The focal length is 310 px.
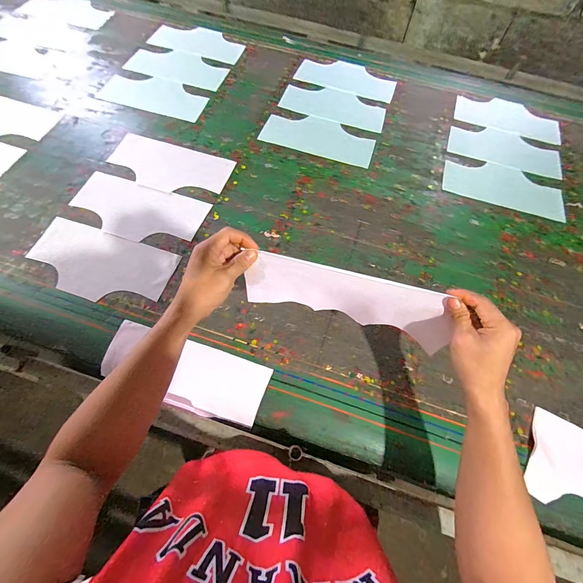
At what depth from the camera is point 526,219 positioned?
776 mm

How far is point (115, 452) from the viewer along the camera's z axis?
0.339 m

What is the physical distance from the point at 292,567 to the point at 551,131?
1.233 metres

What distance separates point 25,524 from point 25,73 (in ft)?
4.253

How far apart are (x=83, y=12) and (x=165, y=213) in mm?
1055

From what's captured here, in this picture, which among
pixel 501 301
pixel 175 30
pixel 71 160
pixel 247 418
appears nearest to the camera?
pixel 247 418

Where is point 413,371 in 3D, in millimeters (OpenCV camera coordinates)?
(234, 154, 591)

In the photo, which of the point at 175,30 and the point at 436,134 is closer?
the point at 436,134

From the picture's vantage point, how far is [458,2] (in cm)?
131.7

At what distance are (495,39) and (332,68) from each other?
0.910 metres

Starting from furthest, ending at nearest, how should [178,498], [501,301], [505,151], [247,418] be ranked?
[505,151] → [501,301] → [247,418] → [178,498]

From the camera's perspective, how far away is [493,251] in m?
0.717

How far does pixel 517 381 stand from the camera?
0.594m

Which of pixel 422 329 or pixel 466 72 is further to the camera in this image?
pixel 466 72

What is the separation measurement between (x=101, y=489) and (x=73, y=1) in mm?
1711

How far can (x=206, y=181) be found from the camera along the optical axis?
77.1 centimetres

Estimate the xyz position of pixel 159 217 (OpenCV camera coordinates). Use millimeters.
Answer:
(-309, -173, 718)

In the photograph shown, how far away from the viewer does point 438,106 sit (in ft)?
3.115

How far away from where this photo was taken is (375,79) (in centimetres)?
99.7

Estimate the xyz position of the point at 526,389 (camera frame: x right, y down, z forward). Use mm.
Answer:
(448, 188, 588)

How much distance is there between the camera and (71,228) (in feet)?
2.246

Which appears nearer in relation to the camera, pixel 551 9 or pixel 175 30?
pixel 175 30

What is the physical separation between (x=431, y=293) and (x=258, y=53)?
42.49 inches
